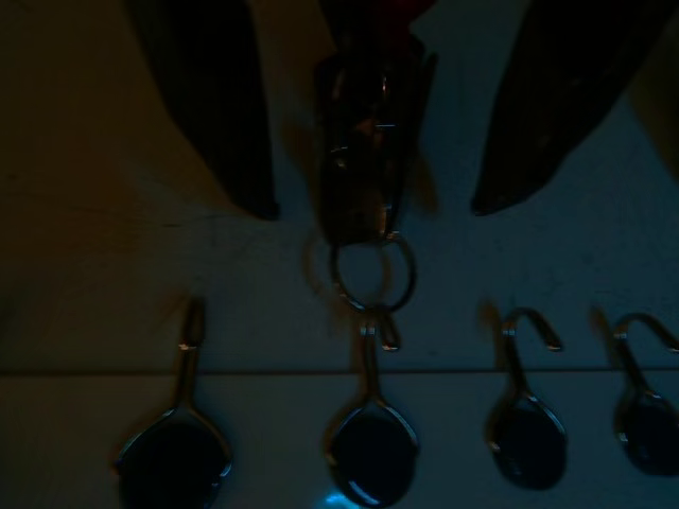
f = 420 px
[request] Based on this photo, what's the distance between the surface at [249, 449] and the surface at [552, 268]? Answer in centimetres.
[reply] Somewhere around 10.5 centimetres.
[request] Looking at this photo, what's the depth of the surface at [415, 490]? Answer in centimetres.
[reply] It's roughly 10.0 centimetres from the lens.
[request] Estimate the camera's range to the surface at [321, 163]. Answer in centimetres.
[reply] I'd estimate 9.8 centimetres.
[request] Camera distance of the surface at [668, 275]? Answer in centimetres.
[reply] It's 14.7 centimetres away.
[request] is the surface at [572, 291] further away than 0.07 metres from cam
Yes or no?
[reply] yes
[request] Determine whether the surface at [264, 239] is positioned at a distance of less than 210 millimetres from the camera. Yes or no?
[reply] yes
